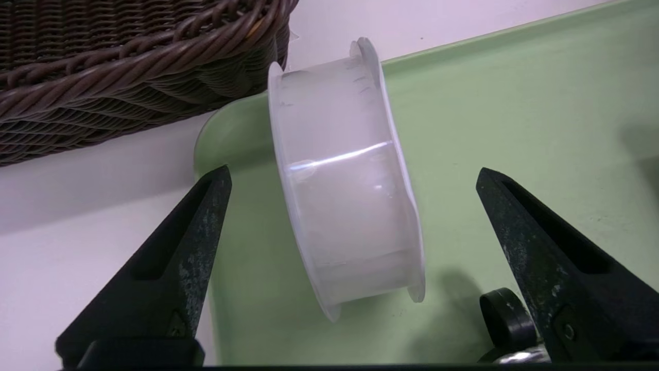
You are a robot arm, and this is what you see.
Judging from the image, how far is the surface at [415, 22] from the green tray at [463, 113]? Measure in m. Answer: Approx. 0.073 meters.
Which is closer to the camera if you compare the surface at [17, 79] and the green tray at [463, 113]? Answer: The surface at [17, 79].
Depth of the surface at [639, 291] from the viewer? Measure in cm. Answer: Approx. 7.0 centimeters.
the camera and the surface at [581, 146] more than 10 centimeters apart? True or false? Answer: True.
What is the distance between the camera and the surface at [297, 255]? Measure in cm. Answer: Approx. 19.2 centimeters.
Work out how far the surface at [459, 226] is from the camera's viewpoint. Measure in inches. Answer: Approx. 7.2 inches.
